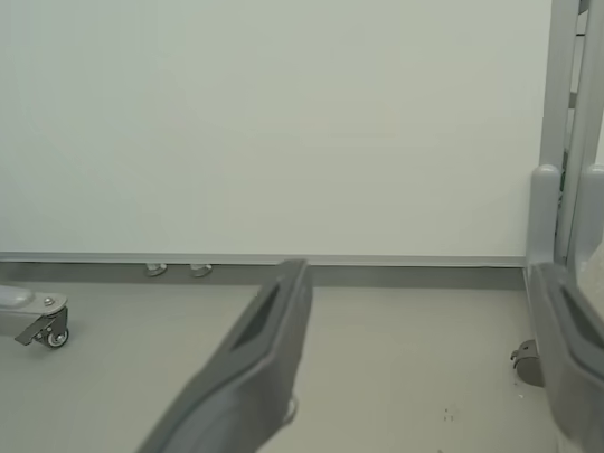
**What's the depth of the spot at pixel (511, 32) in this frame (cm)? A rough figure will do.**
It's about 65 centimetres away.

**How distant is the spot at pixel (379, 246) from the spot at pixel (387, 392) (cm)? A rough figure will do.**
The distance is about 23 centimetres.

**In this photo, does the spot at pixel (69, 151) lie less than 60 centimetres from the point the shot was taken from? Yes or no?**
No.

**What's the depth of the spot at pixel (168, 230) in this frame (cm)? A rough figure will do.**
Depth: 95 centimetres.

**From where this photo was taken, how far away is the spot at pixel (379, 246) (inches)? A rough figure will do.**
Depth: 34 inches.

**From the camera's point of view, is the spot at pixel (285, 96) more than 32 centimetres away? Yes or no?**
Yes.

